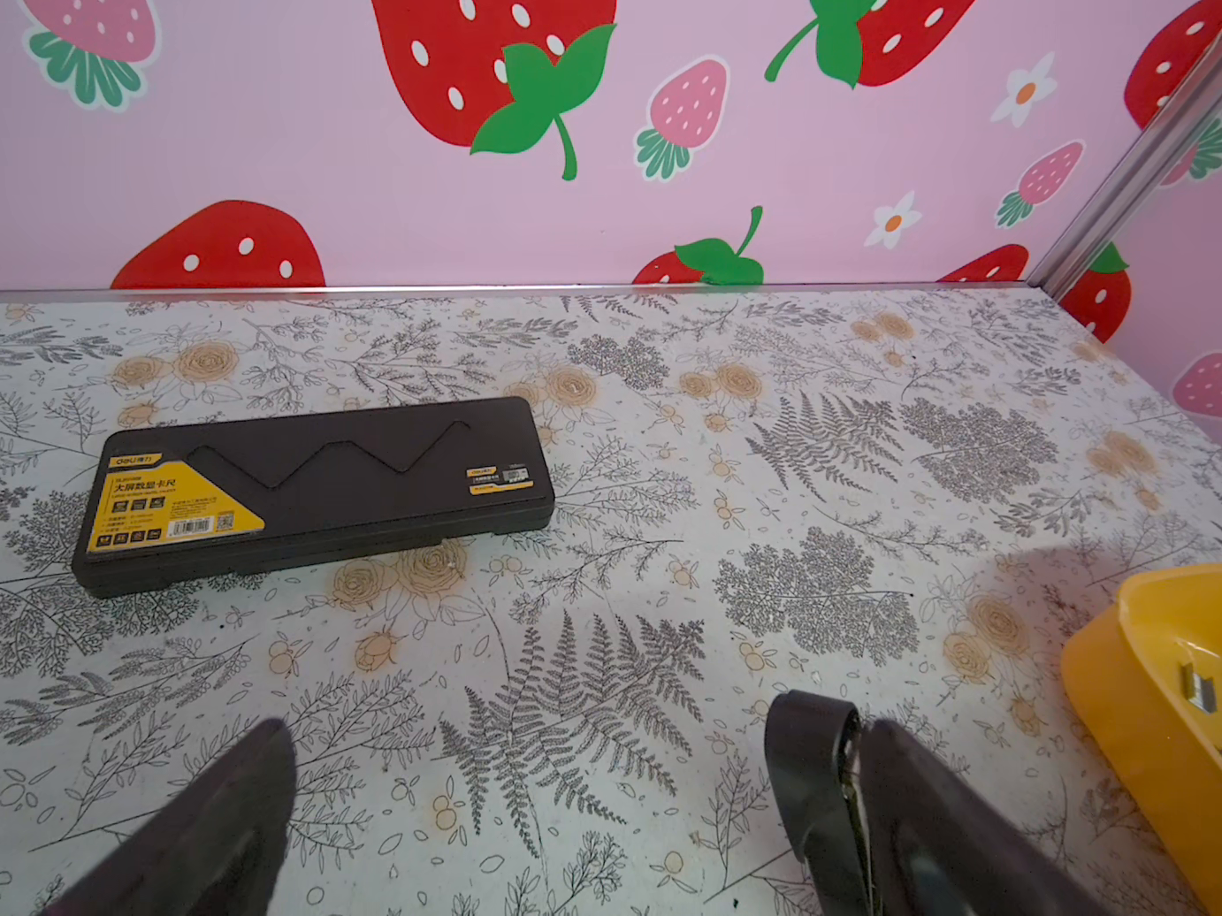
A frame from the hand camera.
Quick one: in the image, is the black tool case located at (x=326, y=488) down or up from the yellow tray located at (x=1089, y=662)?
=> up
Would a finger opening of 2 inches be wide enough for the black tool case located at (x=326, y=488)? True or false?
=> False.
Against the yellow tray located at (x=1089, y=662), is the black tool case located at (x=326, y=488) positioned right or left in this shot?
=> left
